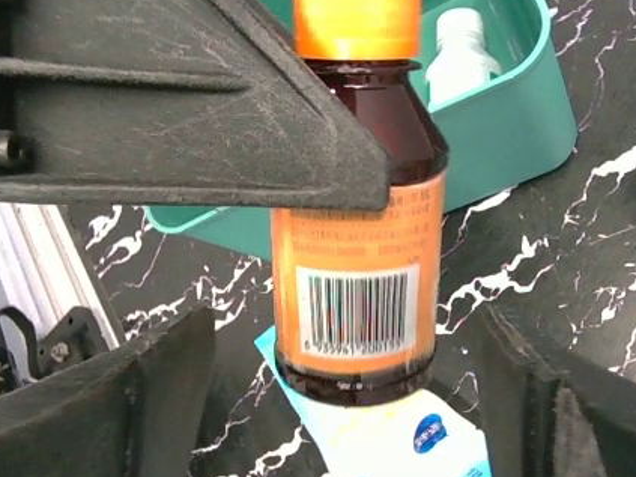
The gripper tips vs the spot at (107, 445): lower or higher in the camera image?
Higher
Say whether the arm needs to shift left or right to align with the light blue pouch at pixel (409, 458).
Right
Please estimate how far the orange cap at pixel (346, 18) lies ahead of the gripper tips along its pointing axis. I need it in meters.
0.029 meters
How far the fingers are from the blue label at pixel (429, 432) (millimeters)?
192 millimeters
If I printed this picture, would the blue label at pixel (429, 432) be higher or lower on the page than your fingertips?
Lower
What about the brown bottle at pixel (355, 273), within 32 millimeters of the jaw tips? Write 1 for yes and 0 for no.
1
